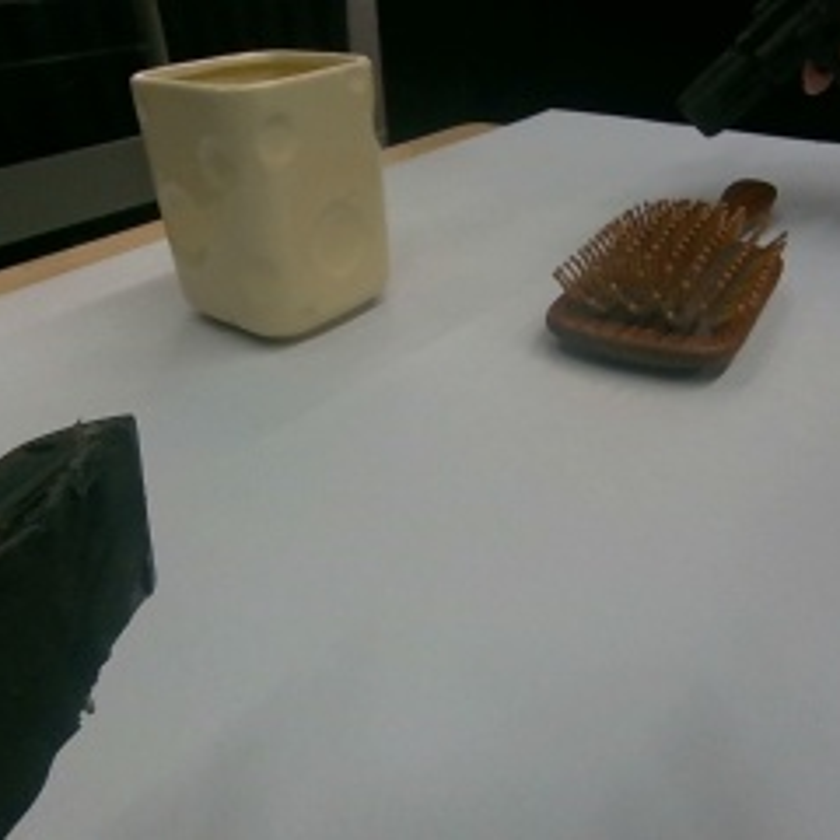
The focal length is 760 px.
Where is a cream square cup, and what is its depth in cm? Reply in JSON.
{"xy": [267, 166], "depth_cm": 29.7}
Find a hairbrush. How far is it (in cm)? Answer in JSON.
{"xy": [670, 281], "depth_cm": 31.4}
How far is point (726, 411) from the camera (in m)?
0.28
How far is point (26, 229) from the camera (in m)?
1.62
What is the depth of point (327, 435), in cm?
28.2
